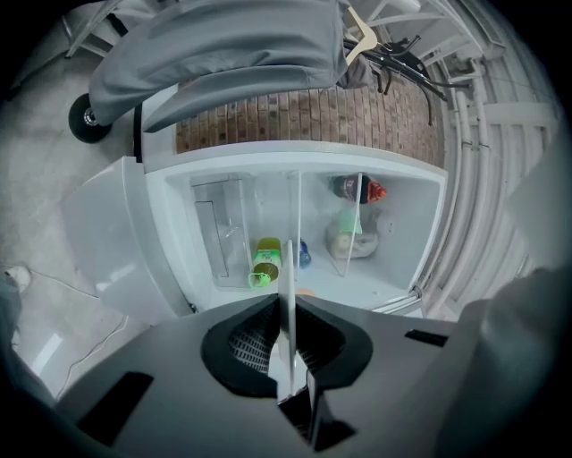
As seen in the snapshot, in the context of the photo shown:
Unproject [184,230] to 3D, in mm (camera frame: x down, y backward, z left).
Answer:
(3, -302, 256)

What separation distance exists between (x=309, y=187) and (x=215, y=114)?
0.678 m

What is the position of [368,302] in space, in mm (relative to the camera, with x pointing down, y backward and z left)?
(252, -384, -290)

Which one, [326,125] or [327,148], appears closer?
[327,148]

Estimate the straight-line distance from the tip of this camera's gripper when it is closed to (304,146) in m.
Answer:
0.231

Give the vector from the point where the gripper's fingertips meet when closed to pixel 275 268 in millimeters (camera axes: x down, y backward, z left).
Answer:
(85, -351, 37)

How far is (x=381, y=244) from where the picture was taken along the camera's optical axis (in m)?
0.541

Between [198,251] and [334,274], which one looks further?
[334,274]

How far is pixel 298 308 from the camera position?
84 mm

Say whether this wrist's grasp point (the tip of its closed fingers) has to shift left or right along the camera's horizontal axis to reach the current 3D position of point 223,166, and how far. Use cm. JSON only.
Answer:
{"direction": "left", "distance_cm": 11.9}

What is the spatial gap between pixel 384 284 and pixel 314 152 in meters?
0.553

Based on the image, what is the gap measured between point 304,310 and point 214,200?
36.2 cm

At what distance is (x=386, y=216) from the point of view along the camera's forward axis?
499 mm

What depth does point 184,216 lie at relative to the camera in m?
0.303

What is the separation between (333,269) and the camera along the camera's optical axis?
57.0 cm

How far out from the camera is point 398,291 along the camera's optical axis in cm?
40.3

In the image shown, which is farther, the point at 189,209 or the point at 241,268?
the point at 241,268

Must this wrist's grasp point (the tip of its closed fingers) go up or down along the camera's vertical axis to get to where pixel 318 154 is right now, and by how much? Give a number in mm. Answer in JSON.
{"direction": "up", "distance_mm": 190}

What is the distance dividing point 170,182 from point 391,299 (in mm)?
746

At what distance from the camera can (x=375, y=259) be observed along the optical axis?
0.576 metres

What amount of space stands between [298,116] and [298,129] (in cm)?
7.7

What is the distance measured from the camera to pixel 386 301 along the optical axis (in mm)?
373

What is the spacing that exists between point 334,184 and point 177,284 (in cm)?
70.1

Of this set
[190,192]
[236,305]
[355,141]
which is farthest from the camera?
[355,141]

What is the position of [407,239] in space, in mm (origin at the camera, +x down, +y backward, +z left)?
(37, -399, -463)

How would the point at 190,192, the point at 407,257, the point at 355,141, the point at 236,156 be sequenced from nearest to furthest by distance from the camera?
the point at 236,156, the point at 190,192, the point at 407,257, the point at 355,141

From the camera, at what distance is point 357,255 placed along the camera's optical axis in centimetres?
58.5
